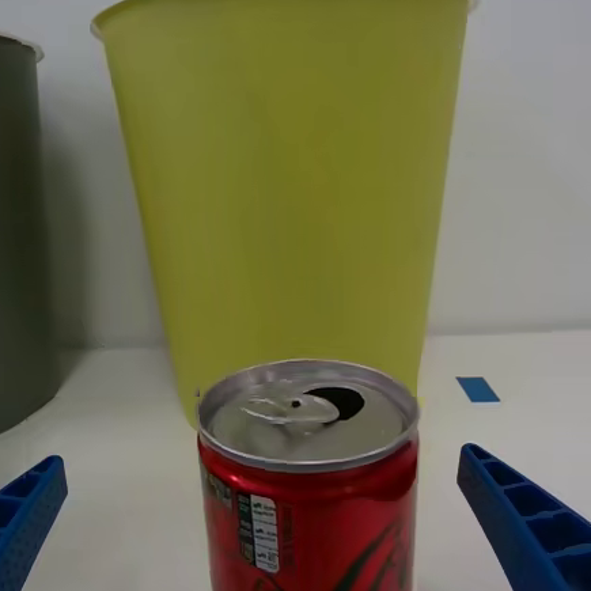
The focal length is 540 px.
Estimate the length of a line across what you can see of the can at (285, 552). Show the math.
Actual size ~ 4.7 cm
Edges: (209, 552), (413, 552)
Size in the image = 413 - 209 = 204 px
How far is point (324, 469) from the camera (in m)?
0.104
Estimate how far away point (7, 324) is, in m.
0.324
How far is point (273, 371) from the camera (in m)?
0.146
